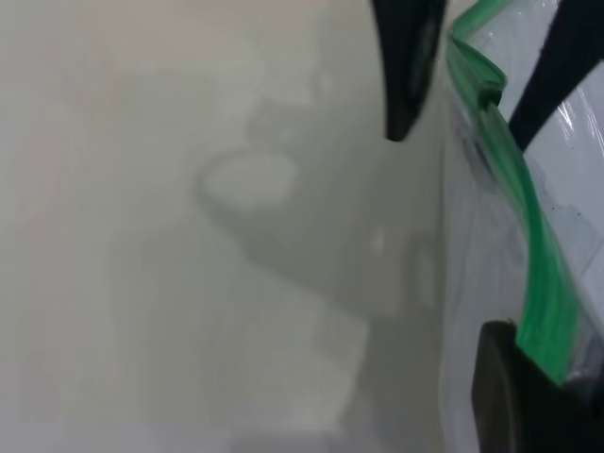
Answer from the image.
From the camera, how far is the surface at (247, 92)? -> 0.328 meters
depth check: the surface at (330, 79) vs the surface at (266, 313), which is farther -> the surface at (330, 79)
Give the 3D distance separating the surface at (28, 383) and the surface at (145, 268). -> 0.073 meters
Tell me: the surface at (28, 383) or the surface at (363, 166), which is nearer the camera? -> the surface at (28, 383)
